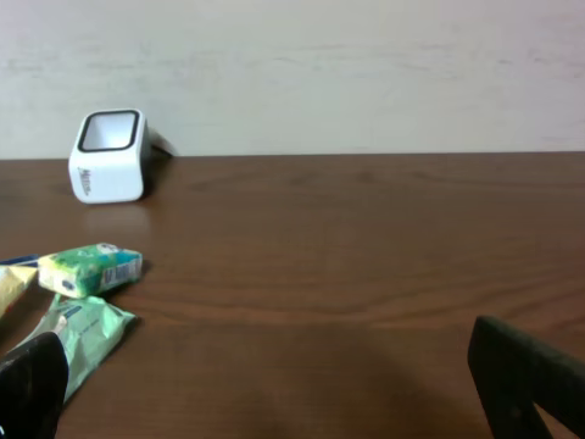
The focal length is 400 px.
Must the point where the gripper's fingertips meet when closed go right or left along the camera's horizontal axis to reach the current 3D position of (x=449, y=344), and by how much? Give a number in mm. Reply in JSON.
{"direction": "right", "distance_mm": 125}

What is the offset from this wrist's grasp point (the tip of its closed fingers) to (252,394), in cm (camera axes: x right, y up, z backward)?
(-1.9, -8.4, -17.2)

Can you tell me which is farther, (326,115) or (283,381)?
(326,115)

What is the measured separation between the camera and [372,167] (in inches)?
22.31

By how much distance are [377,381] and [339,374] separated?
2.6 centimetres

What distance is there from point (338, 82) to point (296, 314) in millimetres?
342

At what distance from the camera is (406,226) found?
17.47 inches

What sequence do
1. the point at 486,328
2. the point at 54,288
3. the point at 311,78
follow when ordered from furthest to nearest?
the point at 311,78, the point at 54,288, the point at 486,328

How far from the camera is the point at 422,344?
0.307 m

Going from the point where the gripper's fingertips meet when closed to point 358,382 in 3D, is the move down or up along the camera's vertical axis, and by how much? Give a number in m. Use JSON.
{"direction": "down", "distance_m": 0.078}

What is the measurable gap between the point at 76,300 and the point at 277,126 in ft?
1.220

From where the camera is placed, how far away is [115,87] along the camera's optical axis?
1.774ft

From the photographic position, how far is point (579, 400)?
6.5 cm

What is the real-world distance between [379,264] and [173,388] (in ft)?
0.711

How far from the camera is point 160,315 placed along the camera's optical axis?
0.326m

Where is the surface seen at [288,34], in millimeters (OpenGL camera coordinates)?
(-6, 237, -507)

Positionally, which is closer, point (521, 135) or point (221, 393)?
point (221, 393)

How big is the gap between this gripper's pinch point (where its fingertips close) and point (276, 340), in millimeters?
220

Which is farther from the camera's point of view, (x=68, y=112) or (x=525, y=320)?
(x=68, y=112)

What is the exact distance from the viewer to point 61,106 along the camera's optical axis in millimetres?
555

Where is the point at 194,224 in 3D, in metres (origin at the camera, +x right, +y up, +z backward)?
(-0.111, -0.006, -0.440)

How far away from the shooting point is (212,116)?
56.5cm

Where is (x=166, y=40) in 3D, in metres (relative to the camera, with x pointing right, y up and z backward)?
(-0.167, 0.237, -0.509)

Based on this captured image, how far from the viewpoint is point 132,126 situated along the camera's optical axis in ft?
1.607

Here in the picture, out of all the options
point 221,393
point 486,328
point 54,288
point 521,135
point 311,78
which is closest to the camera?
point 486,328

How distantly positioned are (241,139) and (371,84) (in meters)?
0.196

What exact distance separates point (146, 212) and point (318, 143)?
268 millimetres
